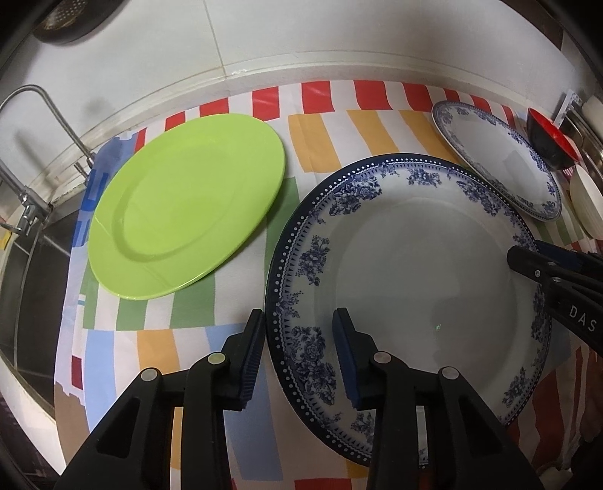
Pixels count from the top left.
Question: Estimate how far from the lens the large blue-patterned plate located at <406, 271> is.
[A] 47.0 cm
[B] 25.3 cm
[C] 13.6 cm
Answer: [C]

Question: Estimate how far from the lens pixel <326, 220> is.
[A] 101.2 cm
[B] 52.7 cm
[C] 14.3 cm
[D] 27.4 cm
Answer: [C]

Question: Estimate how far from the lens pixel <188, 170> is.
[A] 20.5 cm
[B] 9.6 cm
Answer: [A]

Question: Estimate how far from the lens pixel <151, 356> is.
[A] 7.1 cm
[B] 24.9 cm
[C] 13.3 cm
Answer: [C]

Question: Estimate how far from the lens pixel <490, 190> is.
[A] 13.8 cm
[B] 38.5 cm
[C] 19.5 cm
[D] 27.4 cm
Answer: [A]

